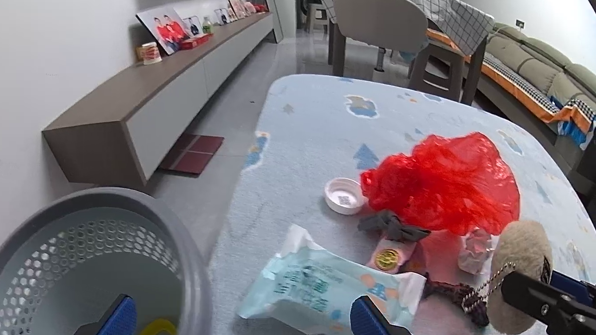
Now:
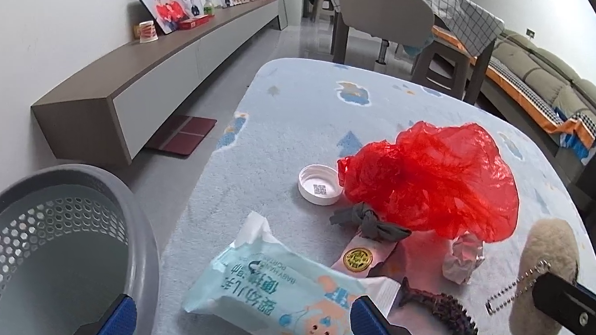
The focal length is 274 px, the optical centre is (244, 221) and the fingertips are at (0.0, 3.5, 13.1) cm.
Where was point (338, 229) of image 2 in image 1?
[364, 234]
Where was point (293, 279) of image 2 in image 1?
[340, 279]
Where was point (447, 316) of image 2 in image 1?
[465, 303]
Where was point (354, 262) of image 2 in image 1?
[384, 262]
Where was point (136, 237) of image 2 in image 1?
[186, 252]
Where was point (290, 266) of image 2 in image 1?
[336, 268]
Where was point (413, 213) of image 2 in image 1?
[430, 215]
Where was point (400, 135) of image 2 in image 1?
[414, 148]
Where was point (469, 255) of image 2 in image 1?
[480, 248]
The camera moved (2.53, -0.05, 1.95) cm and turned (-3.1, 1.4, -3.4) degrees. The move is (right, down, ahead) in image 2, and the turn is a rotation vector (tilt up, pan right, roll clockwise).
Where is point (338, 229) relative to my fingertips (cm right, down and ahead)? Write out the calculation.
In image 1: (364, 234)
Lens distortion: too large to triangulate
Depth by eye ≈ 20.4 cm
Right of the camera ≈ 7.3 cm
Down from the camera ≈ 0.6 cm
From the fingertips = (right, down, depth) - fingertips = (7.3, 0.6, 20.4) - (0.0, 3.5, 13.1) = (7.3, -2.9, 7.3) cm
Would the fingertips close on that exact spot? no
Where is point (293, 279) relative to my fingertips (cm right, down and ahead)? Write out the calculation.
In image 1: (340, 279)
Lens distortion: too large to triangulate
Depth by eye ≈ 13.2 cm
Right of the camera = (x - centre x) × depth / focal length = (293 - 244) × 13.2 / 274 = 2.4 cm
Down from the camera = (y - centre y) × depth / focal length = (279 - 221) × 13.2 / 274 = 2.8 cm
From the fingertips = (right, down, depth) - fingertips = (2.4, 2.8, 13.2) - (0.0, 3.5, 13.1) = (2.4, -0.7, 0.1) cm
Would the fingertips close on that exact spot? maybe
